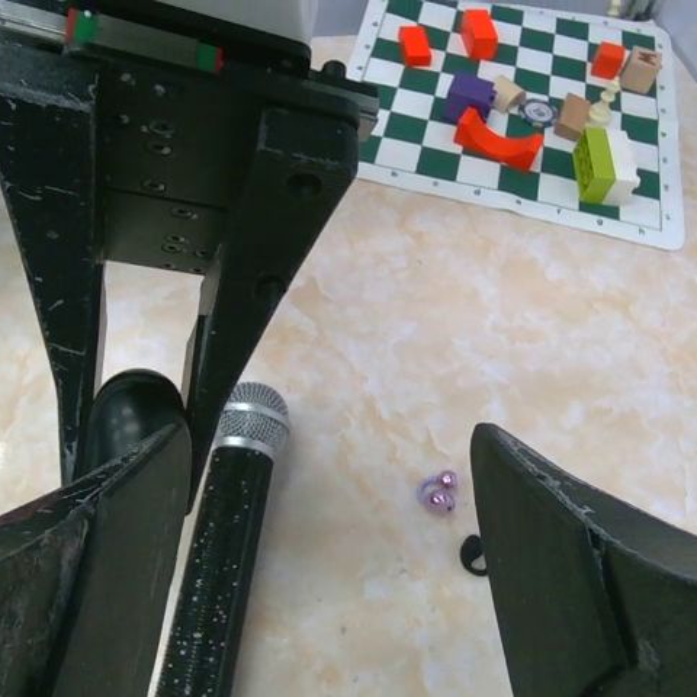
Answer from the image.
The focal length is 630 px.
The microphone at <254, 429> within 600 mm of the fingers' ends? Yes
